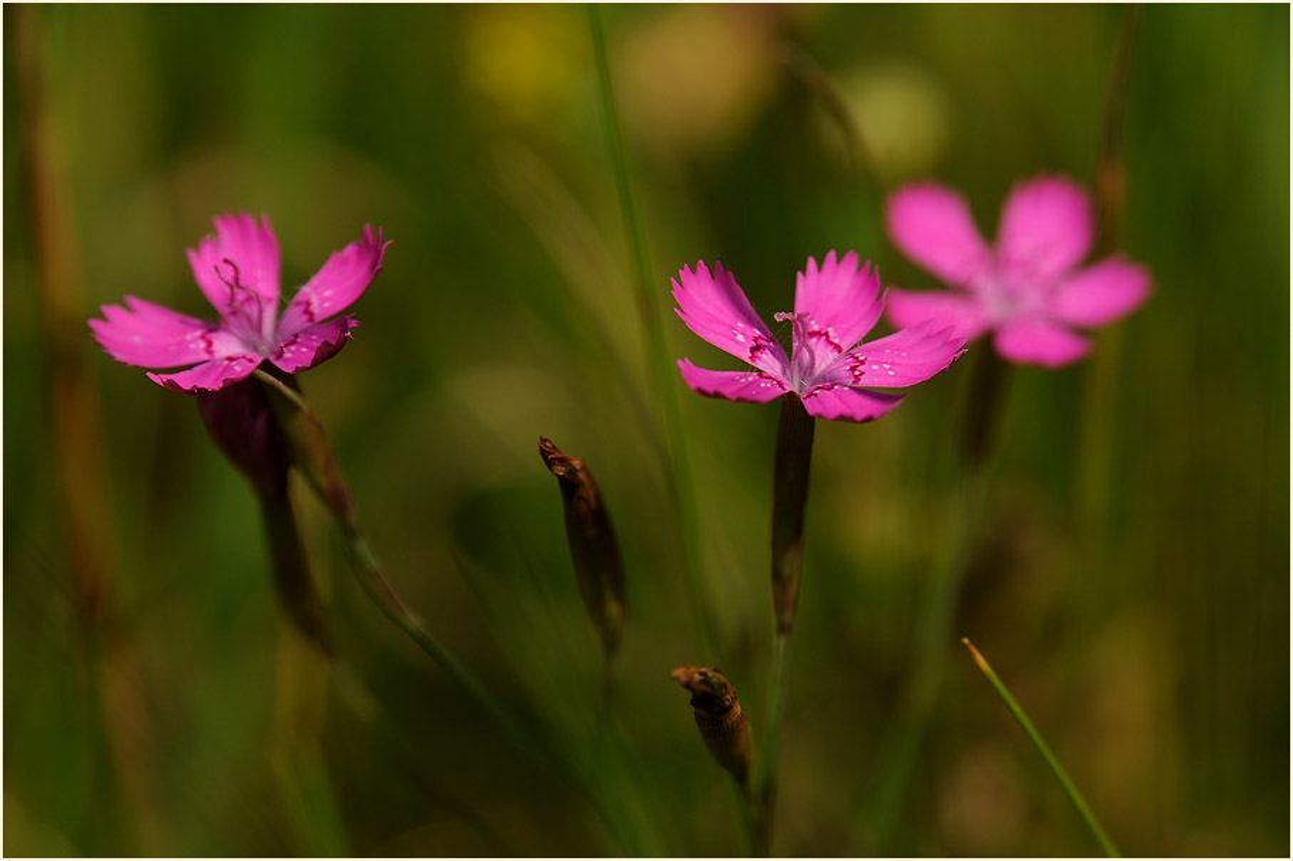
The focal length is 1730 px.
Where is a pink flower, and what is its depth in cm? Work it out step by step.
Pixel: (241, 311)
Opposite edges: (107, 351), (378, 271)
Apparent span = √((378 − 107)² + (351 − 271)²) = 283 px
True span ≈ 1.8 cm
Distance = focal length × true span / apparent span = 1730 × 1.8 / 283 = 11.0 cm
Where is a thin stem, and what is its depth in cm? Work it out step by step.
Pixel: (938, 605)
Opposite edges: (883, 853), (990, 348)
Apparent span = √((990 − 883)² + (853 − 348)²) = 516 px
True span ≈ 3.9 cm
Distance = focal length × true span / apparent span = 1730 × 3.9 / 516 = 13.1 cm
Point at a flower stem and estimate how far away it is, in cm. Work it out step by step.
Pixel: (364, 556)
Opposite edges: (255, 374), (523, 747)
Apparent span = √((523 − 255)² + (747 − 374)²) = 459 px
True span ≈ 2.9 cm
Distance = focal length × true span / apparent span = 1730 × 2.9 / 459 = 10.9 cm
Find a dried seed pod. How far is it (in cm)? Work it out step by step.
Pixel: (590, 542)
Opposite edges: (548, 439), (613, 650)
Apparent span = √((613 − 548)² + (650 − 439)²) = 221 px
True span ≈ 1.4 cm
Distance = focal length × true span / apparent span = 1730 × 1.4 / 221 = 11.0 cm
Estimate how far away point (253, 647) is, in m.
0.161
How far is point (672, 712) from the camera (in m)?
0.162
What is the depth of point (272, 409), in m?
0.106
